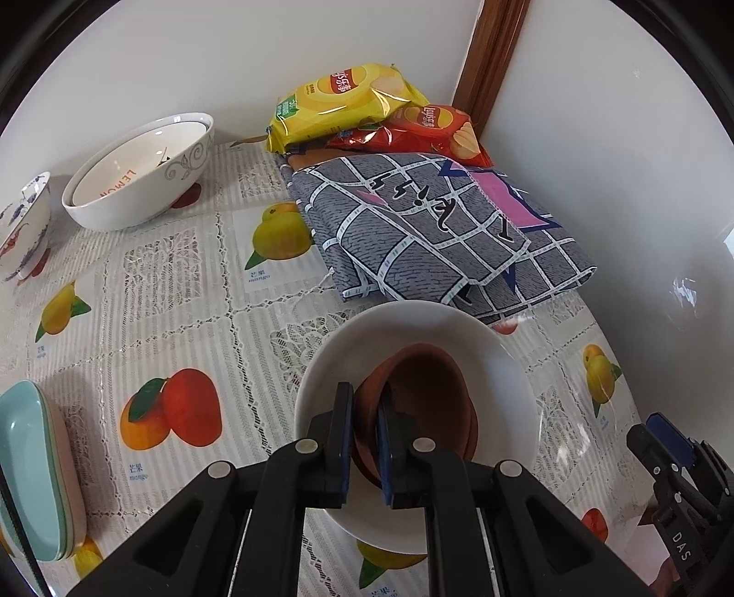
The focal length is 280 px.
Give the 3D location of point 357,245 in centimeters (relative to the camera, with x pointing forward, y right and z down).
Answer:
(17.6, -0.3, -4.7)

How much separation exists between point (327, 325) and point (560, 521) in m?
0.174

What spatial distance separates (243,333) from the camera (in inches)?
7.15

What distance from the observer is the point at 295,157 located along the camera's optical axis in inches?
11.05

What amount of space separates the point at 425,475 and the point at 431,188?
0.235 m

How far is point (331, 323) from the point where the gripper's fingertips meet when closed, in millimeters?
75

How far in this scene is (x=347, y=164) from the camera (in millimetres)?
229

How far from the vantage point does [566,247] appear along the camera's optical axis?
8.99 inches

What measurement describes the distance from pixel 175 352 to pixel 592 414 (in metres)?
0.355

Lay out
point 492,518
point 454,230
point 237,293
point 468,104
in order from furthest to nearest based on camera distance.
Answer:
point 468,104
point 454,230
point 237,293
point 492,518

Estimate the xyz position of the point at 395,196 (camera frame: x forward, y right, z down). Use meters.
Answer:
(0.226, 0.028, -0.106)

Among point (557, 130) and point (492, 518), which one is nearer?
point (492, 518)

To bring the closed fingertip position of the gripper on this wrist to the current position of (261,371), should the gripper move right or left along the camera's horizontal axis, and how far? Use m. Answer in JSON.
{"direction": "left", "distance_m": 0.065}

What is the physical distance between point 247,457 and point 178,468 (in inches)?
1.92

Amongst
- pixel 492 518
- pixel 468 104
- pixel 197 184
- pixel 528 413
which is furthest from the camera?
pixel 468 104

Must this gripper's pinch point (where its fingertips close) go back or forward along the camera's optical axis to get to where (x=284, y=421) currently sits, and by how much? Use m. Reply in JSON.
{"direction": "forward", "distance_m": 0.028}

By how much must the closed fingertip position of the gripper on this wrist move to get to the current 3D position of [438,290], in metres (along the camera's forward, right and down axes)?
(0.018, 0.041, -0.051)

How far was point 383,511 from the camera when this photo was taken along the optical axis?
100 mm

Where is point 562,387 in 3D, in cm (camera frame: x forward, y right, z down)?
(19.9, 17.6, 6.0)

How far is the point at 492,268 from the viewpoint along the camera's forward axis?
0.687 ft

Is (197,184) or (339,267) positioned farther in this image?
(197,184)

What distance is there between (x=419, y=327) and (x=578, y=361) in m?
0.198

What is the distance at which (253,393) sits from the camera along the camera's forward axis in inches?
6.42

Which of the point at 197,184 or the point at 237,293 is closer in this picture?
the point at 237,293

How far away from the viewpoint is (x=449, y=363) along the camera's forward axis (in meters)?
0.128

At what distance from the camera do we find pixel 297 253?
224mm

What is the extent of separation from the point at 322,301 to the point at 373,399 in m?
0.114
